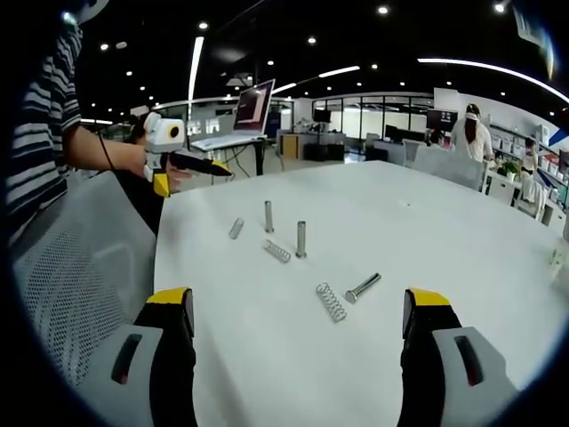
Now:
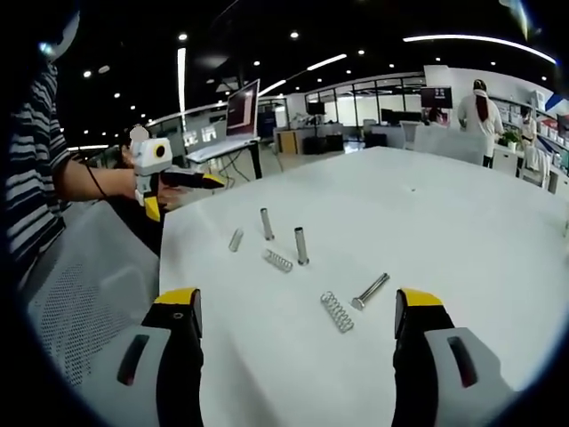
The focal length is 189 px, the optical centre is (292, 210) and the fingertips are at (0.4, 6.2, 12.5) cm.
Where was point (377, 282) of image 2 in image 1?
[369, 280]
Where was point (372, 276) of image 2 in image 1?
[364, 274]
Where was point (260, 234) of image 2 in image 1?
[260, 226]
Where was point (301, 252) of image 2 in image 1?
[301, 245]
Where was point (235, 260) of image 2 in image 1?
[234, 247]
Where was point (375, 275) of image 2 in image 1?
[368, 273]
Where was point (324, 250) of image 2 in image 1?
[321, 247]
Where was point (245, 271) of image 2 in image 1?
[243, 259]
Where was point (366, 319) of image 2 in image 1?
[358, 312]
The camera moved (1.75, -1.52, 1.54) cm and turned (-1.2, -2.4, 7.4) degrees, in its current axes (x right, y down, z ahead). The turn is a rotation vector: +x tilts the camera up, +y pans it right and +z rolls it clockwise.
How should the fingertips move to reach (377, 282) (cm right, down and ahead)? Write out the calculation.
Same point in image 1: (369, 280)
Lens distortion: too large to triangulate
Depth by eye ≈ 20.3 cm
Right of the camera ≈ 10.4 cm
Down from the camera ≈ 8.9 cm
From the fingertips = (right, down, depth) - fingertips = (10.4, 8.9, 20.3) - (0.4, 6.2, 12.5) = (10.0, 2.7, 7.8) cm
If I closed now, would that point be between the fingertips? no
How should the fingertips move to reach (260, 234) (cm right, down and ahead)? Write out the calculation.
Same point in image 1: (260, 226)
Lens distortion: small
Without the rotation = (260, 226) rotated by (1.2, 2.4, -7.4) degrees = (270, 225)
Disparity in x = 270 - 260 = 10 px
Pixels from centre = 270 - 292 = -22 px
Depth = (focal length * move right - pixels from centre * move ahead) / disparity = (189 * 1.75 - (-22) * 1.54) / 10 = (330.75 - (-33.88)) / 10 = 364.63 / 10 = 36.5 cm
Right of the camera ≈ -6.3 cm
Down from the camera ≈ 4.8 cm
From the fingertips = (right, down, depth) - fingertips = (-6.3, 4.8, 36.5) - (0.4, 6.2, 12.5) = (-6.7, -1.4, 24.0) cm
If I closed now, would that point be between the fingertips? no
